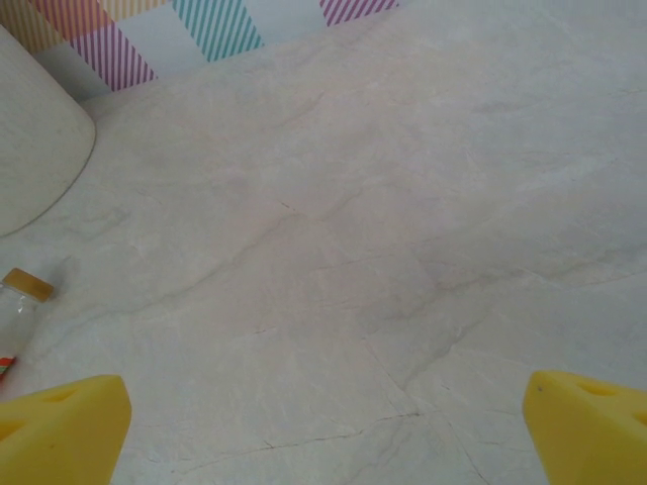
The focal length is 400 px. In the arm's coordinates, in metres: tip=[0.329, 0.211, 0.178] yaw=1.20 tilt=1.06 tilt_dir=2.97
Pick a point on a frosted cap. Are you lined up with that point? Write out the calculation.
Frosted cap: at (25, 283)
Spot straight below the gripper: (423, 454)
Error right in the image ≈ -0.356 m
Error up in the image ≈ 0.157 m
Image right, in the arm's axes = (cos(yaw), sin(yaw)) = (cos(1.20), sin(1.20)) = (0.362, 0.932)
Image up, in the arm's axes = (-sin(yaw), cos(yaw)) = (-0.932, 0.362)
Move = error right × image right + error up × image up = -0.356 × (0.362, 0.932) + 0.157 × (-0.932, 0.362) = (-0.275, -0.275) m
New position = tip + move = (0.329, 0.211) + (-0.275, -0.275) = (0.054, -0.064) m
Distance to move = √((-0.275)² + (-0.275)²) = 0.389 m
Lined up (within 0.02 m)? 0.389 ≥ 0.02, so no
